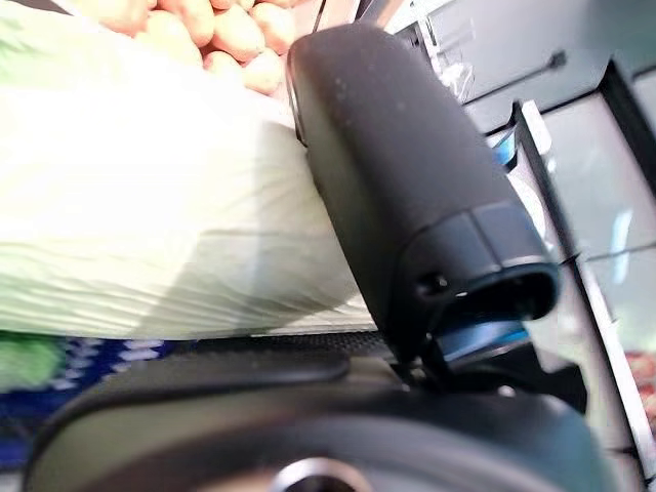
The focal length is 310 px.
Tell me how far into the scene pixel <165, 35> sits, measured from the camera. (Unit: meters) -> From where the picture was taken, pixel <165, 35> is about 0.284m away.
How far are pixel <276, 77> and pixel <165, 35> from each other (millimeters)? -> In the real scene, pixel <276, 77> and pixel <165, 35> are separated by 142mm, point to point.
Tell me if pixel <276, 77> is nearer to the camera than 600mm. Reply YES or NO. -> YES
